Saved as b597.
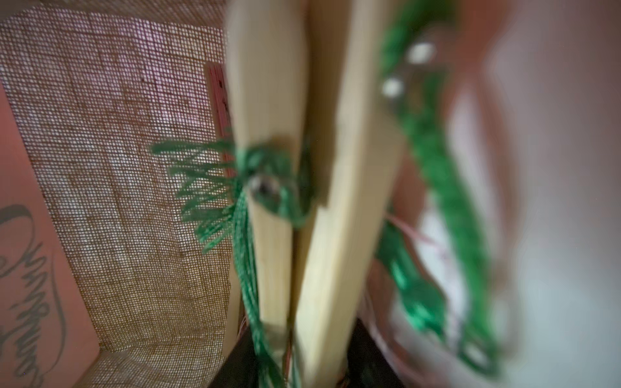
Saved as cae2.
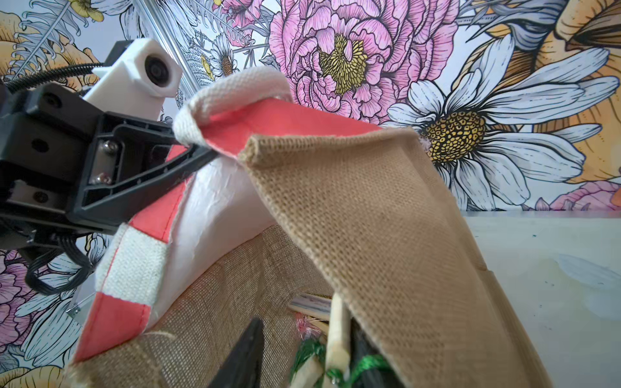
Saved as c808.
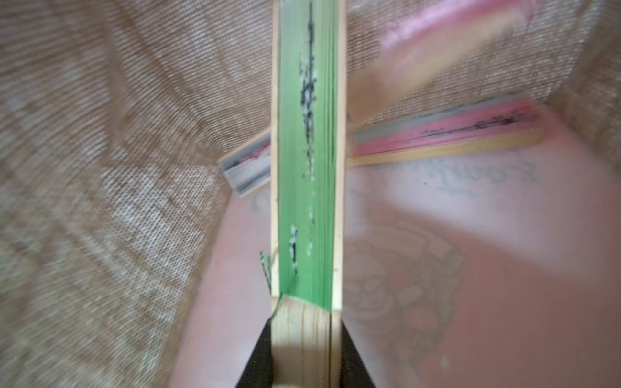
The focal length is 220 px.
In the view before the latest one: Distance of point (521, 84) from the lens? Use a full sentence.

From where the picture was taken, point (521, 84) is about 292 millimetres away.

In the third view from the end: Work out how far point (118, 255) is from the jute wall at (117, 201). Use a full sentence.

The distance from point (118, 255) to the jute wall at (117, 201) is 61 millimetres.

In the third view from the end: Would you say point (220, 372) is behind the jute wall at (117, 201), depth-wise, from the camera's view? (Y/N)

N

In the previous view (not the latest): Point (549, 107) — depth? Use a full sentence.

Relative to the camera, point (549, 107) sits at a depth of 289 millimetres.

